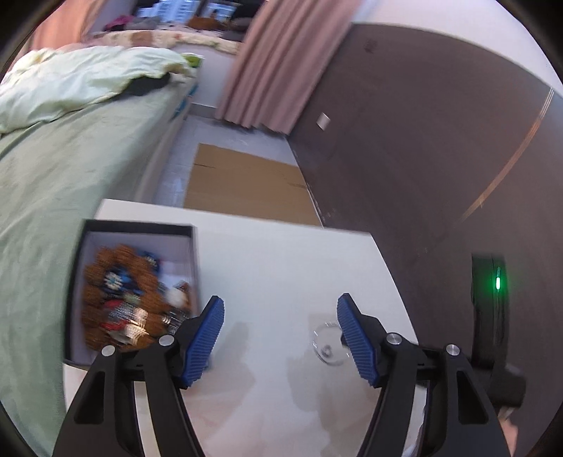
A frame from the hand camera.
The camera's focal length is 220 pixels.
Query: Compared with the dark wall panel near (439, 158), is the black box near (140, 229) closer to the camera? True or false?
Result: true
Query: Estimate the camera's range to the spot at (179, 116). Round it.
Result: 81 centimeters
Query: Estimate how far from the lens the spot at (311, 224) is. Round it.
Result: 110 centimeters
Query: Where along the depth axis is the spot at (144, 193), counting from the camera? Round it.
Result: 50 centimeters
